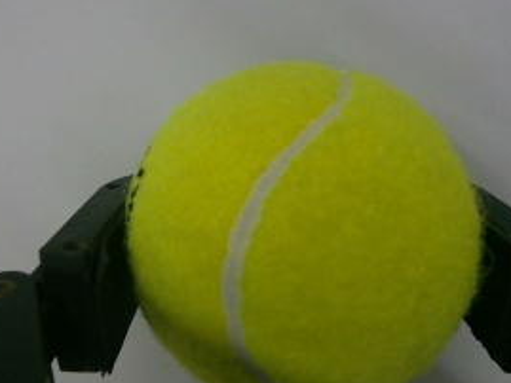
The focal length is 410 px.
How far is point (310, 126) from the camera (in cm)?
6.1
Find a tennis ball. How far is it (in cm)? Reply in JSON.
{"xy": [304, 228], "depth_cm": 5.8}
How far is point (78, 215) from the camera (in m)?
0.08
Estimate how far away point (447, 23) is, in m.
0.12
